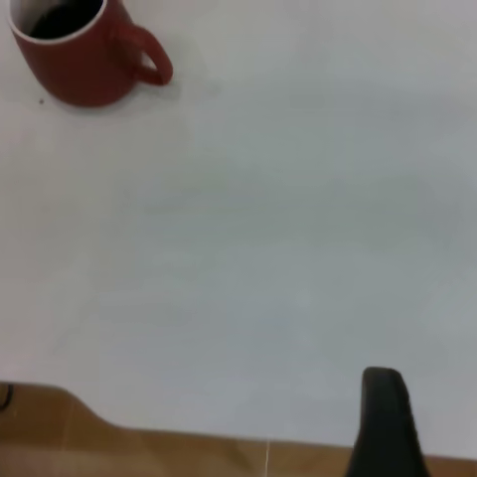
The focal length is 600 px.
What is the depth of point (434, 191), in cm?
49.6
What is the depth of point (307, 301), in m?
0.471
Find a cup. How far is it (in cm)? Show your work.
Pixel: (77, 65)
Edges: (22, 53), (166, 53)
Span in pixels = 166 - 22 = 144 px
Actual span ≈ 11.3 cm
Depth = focal length · actual span / span in pixels = 600 · 11.3 / 144 = 47.1 cm
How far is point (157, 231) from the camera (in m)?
0.499
